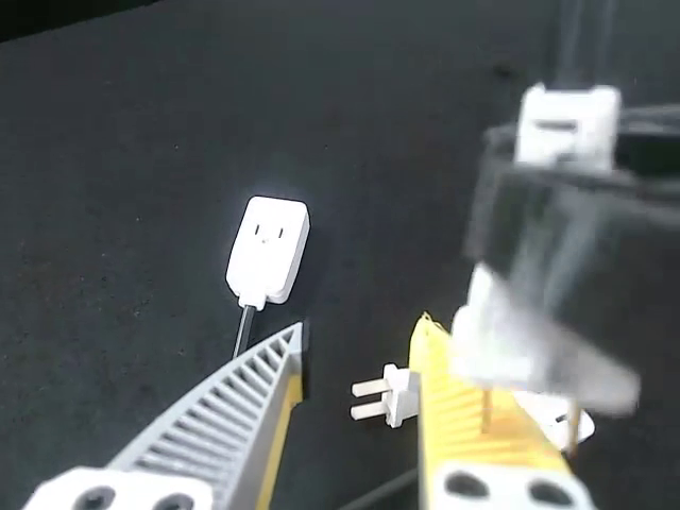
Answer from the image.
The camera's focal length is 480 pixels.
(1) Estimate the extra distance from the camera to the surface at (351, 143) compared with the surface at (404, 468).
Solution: 11.1 cm
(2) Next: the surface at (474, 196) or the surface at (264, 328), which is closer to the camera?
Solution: the surface at (264, 328)
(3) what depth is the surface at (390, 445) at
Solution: 20.7 cm
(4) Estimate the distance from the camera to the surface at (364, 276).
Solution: 25.5 cm
